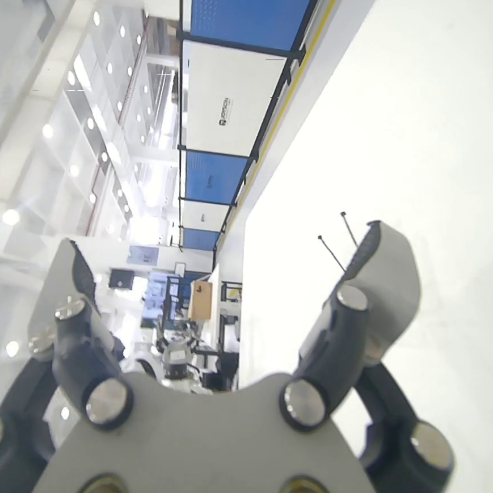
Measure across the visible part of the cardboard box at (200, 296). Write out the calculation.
Real span ≈ 31.1 cm
Opposite edges: (199, 319), (202, 281)
Apparent span = sqrt((202 - 199)^2 + (319 - 281)^2) = 38 px
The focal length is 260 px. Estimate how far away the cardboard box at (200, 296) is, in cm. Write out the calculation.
Depth = focal length * real span / apparent span = 260 * 31.1 / 38 = 212.8 cm
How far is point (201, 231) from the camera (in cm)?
529.1
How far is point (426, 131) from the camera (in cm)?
24.4
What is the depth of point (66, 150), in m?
4.190
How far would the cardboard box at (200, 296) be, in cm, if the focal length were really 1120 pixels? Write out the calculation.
Depth = focal length * real span / apparent span = 1120 * 31.1 / 38 = 916.6 cm
